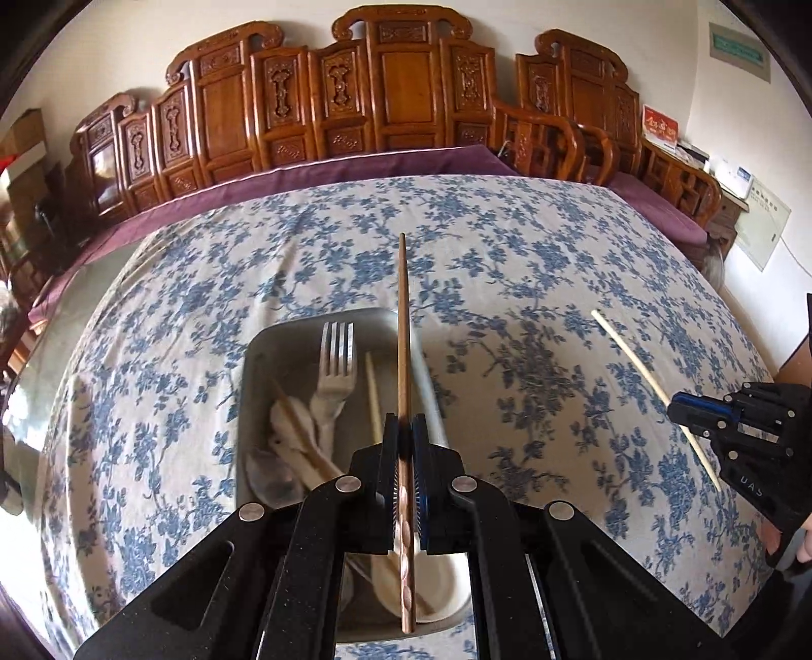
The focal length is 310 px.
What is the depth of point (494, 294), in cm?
31.4
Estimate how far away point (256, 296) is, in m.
0.321
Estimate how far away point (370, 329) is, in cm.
23.5
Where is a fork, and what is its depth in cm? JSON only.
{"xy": [336, 363], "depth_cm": 22.4}
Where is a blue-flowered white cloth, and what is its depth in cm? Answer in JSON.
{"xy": [548, 413], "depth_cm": 22.7}
